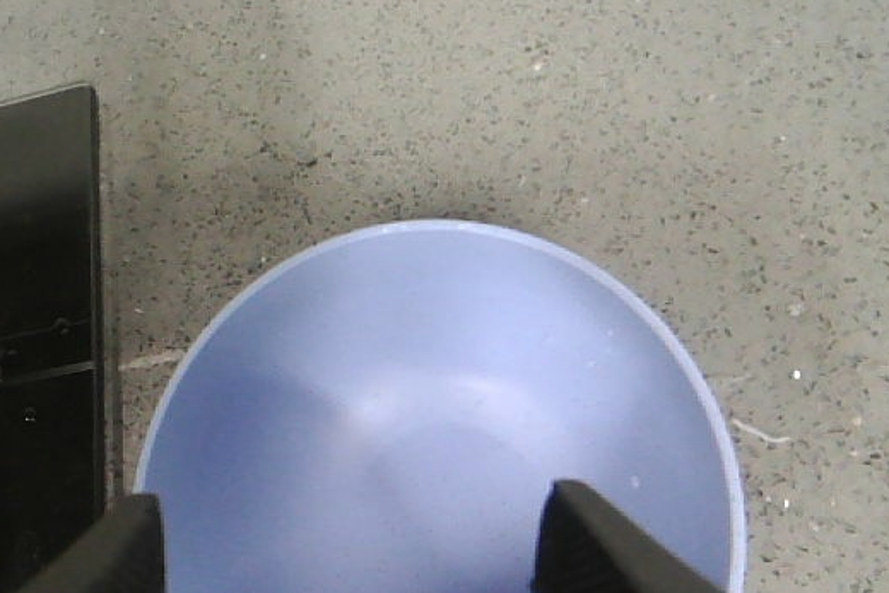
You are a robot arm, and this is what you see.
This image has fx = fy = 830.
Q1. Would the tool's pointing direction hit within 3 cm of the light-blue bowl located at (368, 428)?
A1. No.

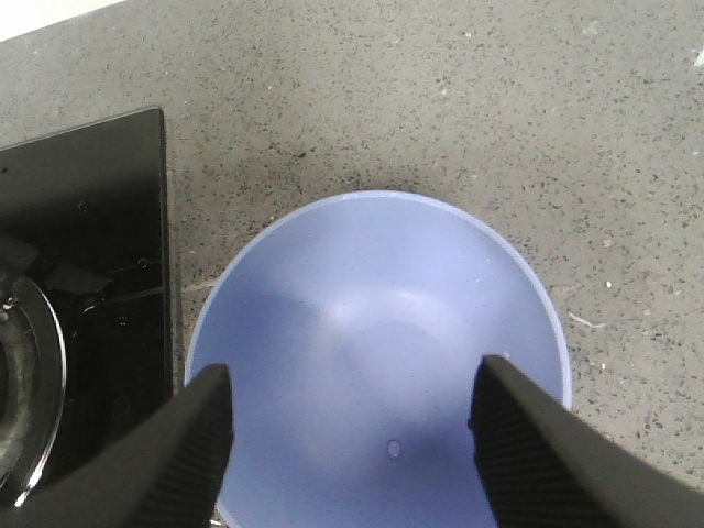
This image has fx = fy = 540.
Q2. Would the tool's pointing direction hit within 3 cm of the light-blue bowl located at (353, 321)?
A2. No.

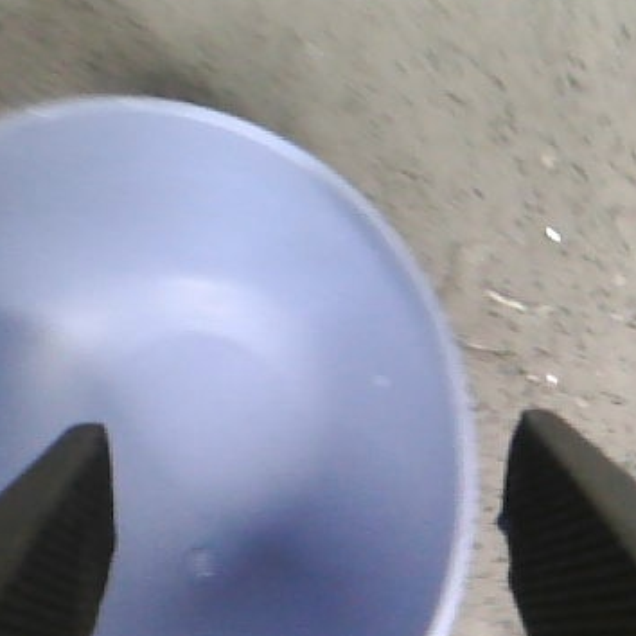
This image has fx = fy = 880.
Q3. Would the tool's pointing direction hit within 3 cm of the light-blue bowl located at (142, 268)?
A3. No.

